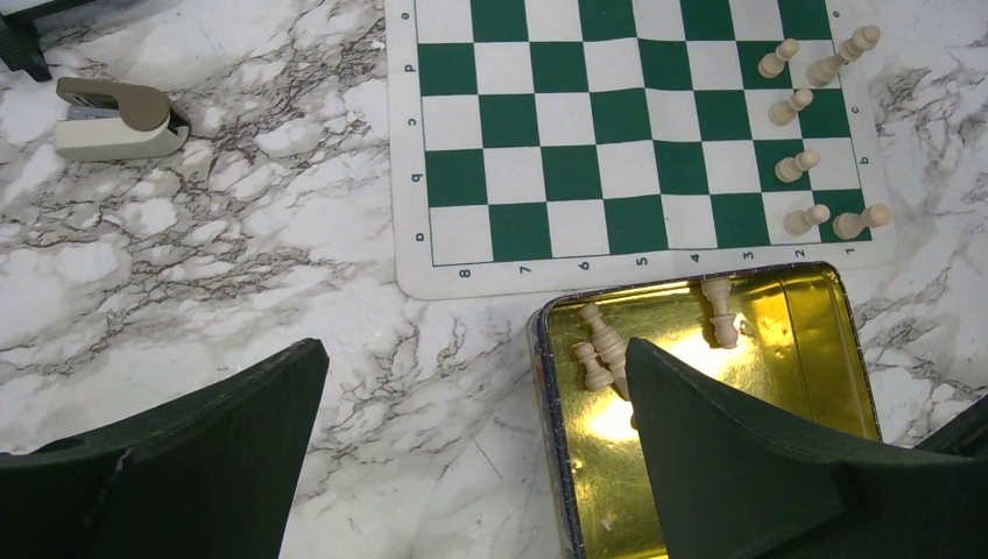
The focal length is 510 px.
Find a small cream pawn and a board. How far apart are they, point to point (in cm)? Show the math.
Small cream pawn: pixel (794, 165), depth: about 33.1 cm
Board: pixel (587, 144), depth: about 32.8 cm
Difference in the image plane: about 13.8 cm
Depth difference = 33.1 - 32.8 = 0.3 cm
Total distance = sqrt(difference in the image plane^2 + depth difference^2) = sqrt(13.8^2 + 0.3^2) = 13.8 cm
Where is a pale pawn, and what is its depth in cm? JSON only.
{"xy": [804, 220], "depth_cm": 32.3}
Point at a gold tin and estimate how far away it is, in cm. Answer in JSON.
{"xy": [794, 363], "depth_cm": 31.6}
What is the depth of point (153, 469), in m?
0.07
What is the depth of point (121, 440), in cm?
7.4
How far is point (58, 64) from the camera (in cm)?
30.4
